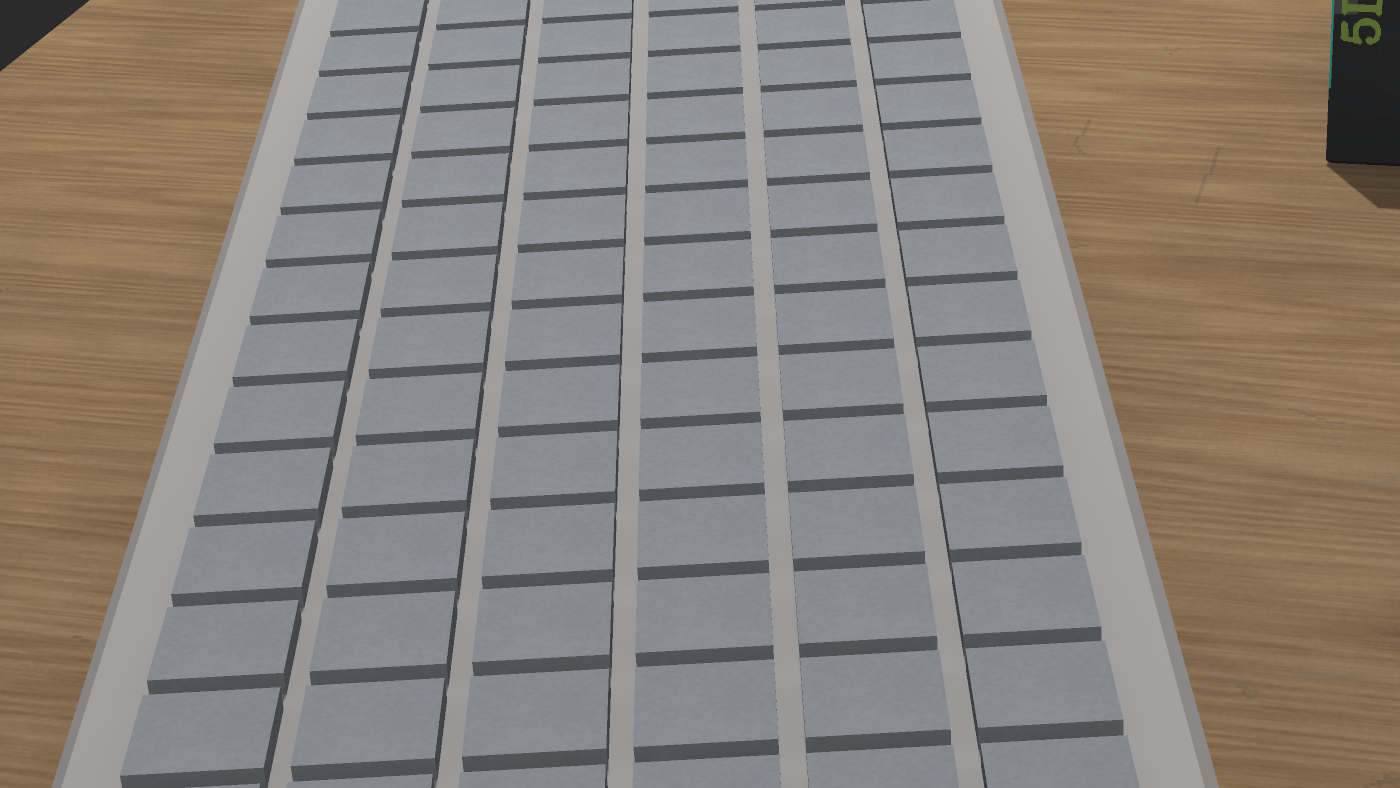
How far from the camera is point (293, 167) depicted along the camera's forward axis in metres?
0.477

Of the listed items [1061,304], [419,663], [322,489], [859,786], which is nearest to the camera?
[859,786]

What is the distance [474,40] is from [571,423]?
145 millimetres

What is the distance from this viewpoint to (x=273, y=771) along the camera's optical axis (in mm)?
333

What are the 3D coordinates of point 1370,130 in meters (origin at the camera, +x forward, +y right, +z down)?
(0.489, 0.110, -0.043)

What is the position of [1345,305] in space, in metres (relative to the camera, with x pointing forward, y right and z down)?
(0.449, 0.097, -0.013)

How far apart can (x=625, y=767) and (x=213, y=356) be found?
0.404ft

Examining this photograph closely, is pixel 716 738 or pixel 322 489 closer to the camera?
pixel 716 738

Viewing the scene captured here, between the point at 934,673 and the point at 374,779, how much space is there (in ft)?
0.210

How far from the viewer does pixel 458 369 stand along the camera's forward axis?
413 millimetres

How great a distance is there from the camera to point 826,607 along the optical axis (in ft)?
1.151

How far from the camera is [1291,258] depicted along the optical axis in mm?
464

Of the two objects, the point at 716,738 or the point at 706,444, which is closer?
the point at 716,738

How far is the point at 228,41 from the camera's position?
1.893ft

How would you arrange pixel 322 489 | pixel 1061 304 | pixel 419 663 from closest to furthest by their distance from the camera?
1. pixel 419 663
2. pixel 322 489
3. pixel 1061 304

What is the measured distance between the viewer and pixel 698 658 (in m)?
0.345

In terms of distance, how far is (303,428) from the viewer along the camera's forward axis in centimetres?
39.9

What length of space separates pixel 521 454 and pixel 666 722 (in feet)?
0.218

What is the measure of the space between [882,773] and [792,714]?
1.9 cm

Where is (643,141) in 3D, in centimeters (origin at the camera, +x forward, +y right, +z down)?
(48.5, -0.9, -4.1)

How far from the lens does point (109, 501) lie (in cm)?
41.9

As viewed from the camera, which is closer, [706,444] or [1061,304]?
[706,444]

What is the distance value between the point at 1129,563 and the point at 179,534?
0.121 metres
